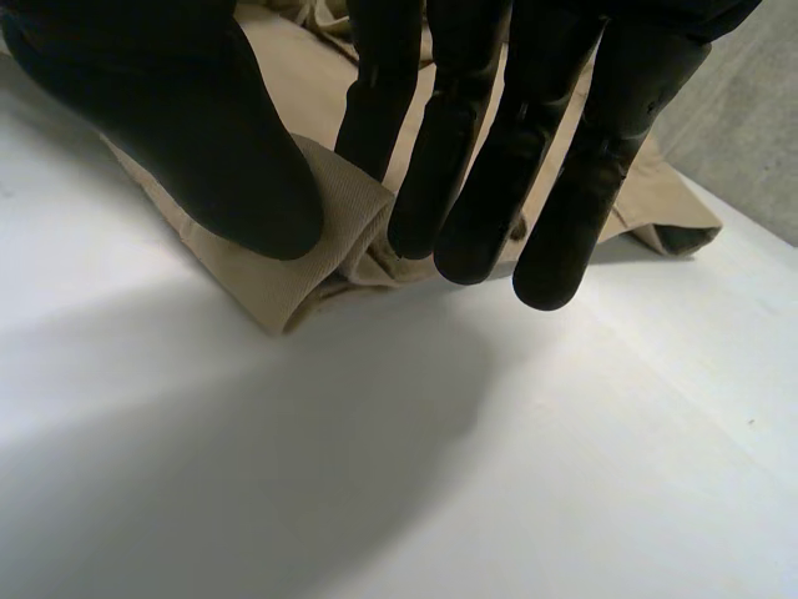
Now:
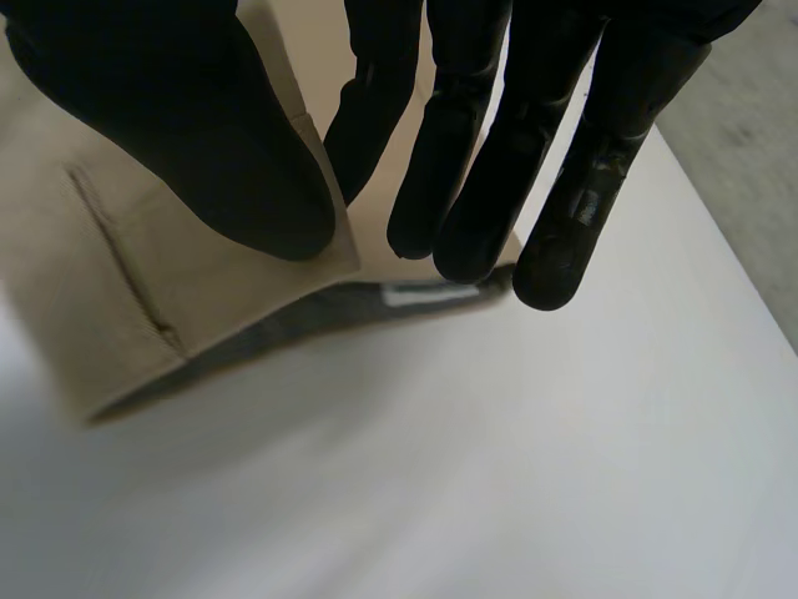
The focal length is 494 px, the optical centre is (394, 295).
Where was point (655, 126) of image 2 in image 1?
[754, 222]
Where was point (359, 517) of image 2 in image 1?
out of view
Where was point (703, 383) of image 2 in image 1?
out of view
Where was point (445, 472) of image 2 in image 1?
out of view
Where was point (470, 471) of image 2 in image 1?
out of view
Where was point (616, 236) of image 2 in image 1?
out of view
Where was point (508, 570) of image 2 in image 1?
out of view
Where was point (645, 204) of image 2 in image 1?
out of view
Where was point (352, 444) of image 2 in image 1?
out of view
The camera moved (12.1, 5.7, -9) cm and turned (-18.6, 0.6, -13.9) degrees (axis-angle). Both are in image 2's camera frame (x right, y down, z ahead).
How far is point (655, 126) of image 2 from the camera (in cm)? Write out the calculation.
Same point in image 1: (754, 222)
Lens distortion: small
With the camera's turn undone = (754, 222) rotated by (18.6, -0.6, 13.9) degrees = (801, 146)
Parallax in x = 801 - 655 = 146 px
Pixels from centre = 801 - 394 = 407 px
Depth = (focal length * move right - pixels from centre * move ahead) / parallax = (494 * 12.1 - 407 * (-9)) / 146 = (5977.4 - (-3663)) / 146 = 9640.4 / 146 = 66.0 cm
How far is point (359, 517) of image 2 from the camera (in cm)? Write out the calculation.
Same point in image 1: out of view, so can't triangulate
Estimated depth ~ 22.4 cm
